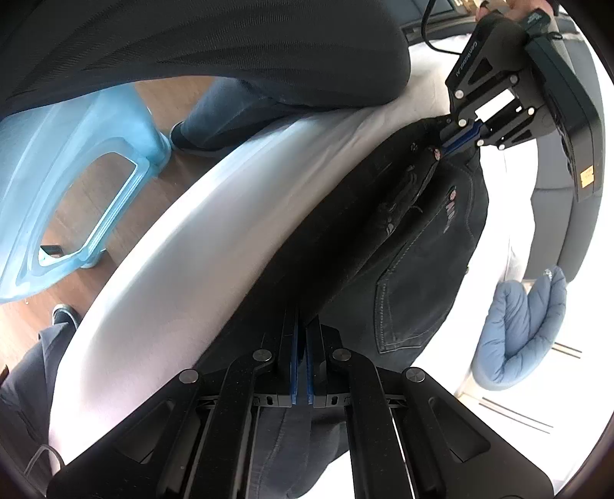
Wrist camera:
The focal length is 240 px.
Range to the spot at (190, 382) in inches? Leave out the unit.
2.5
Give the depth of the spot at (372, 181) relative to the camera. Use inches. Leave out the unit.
5.0
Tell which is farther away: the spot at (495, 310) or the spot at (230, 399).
spot at (495, 310)
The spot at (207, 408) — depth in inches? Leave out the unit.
2.3
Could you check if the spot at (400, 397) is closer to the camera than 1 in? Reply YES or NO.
NO.
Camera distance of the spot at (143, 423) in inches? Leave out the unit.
1.7
